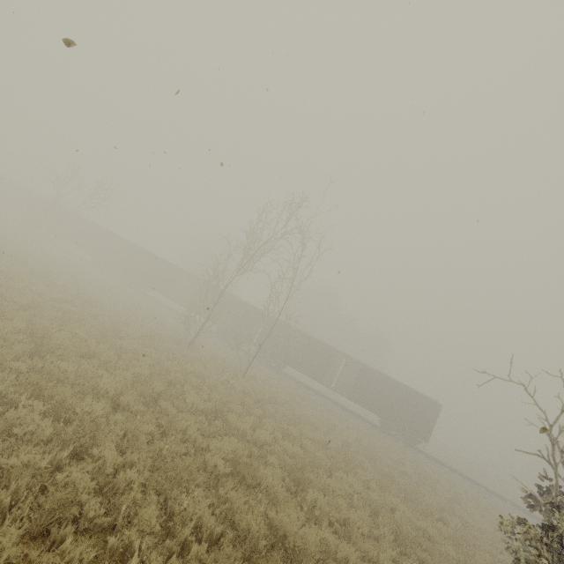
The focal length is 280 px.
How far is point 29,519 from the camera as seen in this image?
139 inches

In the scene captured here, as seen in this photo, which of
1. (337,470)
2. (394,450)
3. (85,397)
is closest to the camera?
(85,397)

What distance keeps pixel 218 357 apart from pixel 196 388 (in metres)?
8.69

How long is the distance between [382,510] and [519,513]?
23.8 m

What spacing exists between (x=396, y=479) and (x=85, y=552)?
14.6m

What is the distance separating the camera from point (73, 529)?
3.63 m

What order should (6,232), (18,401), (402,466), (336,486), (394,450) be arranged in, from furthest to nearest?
(6,232), (394,450), (402,466), (336,486), (18,401)

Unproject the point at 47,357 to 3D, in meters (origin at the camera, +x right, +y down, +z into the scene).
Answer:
(-6.15, 1.97, 7.39)

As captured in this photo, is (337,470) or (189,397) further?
(337,470)

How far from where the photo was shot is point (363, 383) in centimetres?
2750

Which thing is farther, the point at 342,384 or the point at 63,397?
the point at 342,384

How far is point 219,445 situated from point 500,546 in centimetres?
1319

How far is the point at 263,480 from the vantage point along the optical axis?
22.6 ft

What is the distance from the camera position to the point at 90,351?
351 inches

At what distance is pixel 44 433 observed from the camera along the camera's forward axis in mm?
4594

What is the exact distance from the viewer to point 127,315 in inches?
714

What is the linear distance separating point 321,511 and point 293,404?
12042mm

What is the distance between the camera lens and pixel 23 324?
26.3 ft

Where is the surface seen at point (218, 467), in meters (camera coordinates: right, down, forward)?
(-1.38, 4.08, 6.20)

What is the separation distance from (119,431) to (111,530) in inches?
70.6

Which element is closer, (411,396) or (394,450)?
(394,450)

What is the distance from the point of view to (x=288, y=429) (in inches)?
443
